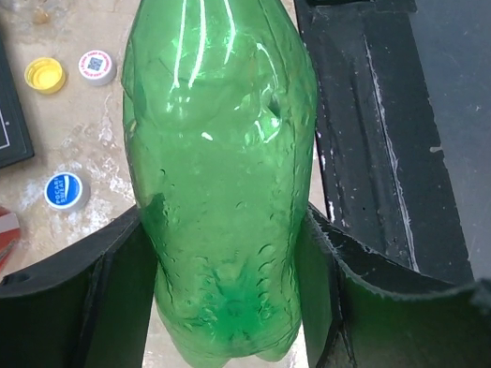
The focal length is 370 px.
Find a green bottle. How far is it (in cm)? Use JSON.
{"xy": [218, 78], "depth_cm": 8.4}
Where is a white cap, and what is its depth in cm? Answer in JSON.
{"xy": [96, 66], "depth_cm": 31.7}
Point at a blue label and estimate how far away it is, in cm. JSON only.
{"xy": [63, 187], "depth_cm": 28.0}
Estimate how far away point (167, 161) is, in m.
0.089
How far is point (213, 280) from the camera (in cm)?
10.1
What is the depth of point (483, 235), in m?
0.305
